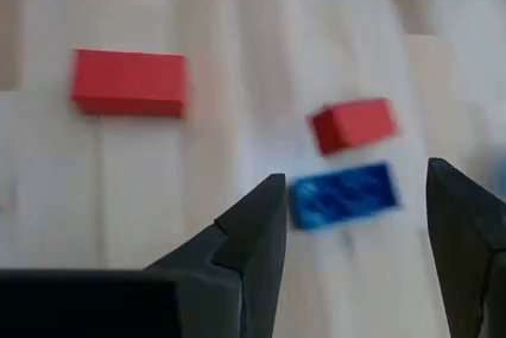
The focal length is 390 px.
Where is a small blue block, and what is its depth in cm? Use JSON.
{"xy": [348, 194], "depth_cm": 23.9}
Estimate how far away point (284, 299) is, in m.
0.232
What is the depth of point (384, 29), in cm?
30.4
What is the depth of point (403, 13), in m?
0.314
